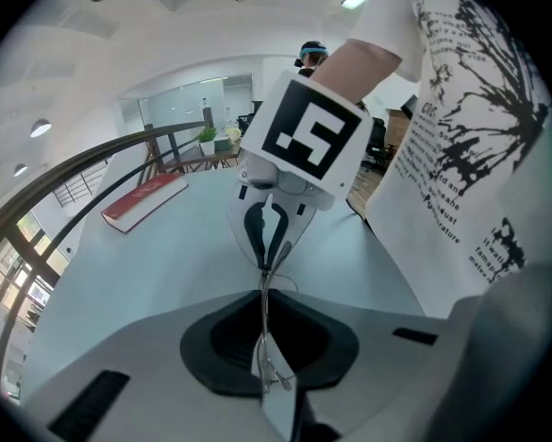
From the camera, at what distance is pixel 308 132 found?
104mm

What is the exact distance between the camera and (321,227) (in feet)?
0.957

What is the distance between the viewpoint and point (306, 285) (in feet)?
0.631

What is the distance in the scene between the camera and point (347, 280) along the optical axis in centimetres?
19.6

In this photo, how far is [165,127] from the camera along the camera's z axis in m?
0.949

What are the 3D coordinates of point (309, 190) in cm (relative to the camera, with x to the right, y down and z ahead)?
(3.4, -3.1, 13.9)

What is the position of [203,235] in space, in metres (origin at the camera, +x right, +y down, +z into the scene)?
(-0.150, 0.030, 0.270)

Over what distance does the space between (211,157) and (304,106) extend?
1046 mm

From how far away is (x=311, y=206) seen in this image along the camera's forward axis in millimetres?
151

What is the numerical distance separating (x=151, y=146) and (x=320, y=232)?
380.4cm

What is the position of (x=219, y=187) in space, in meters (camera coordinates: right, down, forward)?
(-0.190, -0.114, 0.449)

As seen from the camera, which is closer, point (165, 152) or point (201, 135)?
point (201, 135)

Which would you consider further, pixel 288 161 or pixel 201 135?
pixel 201 135

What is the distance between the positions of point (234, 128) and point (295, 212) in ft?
5.278

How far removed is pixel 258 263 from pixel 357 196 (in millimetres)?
2157

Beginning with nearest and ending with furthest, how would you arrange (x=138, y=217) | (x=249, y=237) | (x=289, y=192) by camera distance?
(x=289, y=192) → (x=249, y=237) → (x=138, y=217)

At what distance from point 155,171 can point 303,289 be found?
11.775ft

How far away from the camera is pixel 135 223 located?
0.287 m

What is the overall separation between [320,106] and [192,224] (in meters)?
0.323

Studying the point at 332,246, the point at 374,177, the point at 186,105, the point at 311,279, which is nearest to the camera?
the point at 311,279

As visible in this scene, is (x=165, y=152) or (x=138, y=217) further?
(x=165, y=152)

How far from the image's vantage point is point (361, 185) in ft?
7.174

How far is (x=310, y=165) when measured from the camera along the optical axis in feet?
0.378
